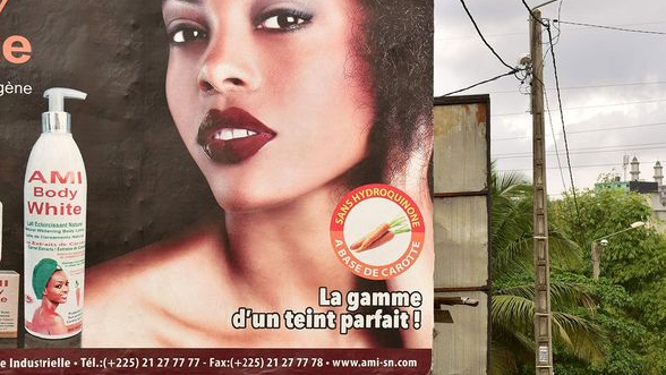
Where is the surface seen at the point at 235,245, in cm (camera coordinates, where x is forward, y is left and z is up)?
(1082, 79, -47)

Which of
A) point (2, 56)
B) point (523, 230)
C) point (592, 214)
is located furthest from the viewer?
point (592, 214)

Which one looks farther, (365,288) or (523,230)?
(523,230)

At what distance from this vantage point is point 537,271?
61.3ft

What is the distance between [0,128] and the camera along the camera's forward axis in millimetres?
10480

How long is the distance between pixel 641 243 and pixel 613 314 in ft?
60.7

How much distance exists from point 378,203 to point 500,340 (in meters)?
21.2

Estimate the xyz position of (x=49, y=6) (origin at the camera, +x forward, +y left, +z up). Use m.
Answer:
(10.64, 2.24, 1.43)

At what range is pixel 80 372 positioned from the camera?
1060cm

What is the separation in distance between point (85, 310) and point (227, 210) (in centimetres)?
138

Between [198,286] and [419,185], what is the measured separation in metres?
2.01

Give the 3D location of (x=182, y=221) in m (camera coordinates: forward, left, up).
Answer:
(10.75, 1.20, -0.27)

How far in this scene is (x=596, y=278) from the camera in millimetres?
44619

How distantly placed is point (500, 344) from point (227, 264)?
71.1 feet

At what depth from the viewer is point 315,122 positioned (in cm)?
1095

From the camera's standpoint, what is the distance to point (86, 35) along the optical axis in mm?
10650

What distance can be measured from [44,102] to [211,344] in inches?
91.4

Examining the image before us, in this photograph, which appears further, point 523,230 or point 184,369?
point 523,230

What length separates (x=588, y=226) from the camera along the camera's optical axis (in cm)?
6294

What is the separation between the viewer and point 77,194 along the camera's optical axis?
10.6m

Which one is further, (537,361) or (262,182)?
(537,361)

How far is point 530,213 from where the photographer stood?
105 feet

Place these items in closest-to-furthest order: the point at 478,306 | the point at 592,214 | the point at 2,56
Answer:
1. the point at 2,56
2. the point at 478,306
3. the point at 592,214
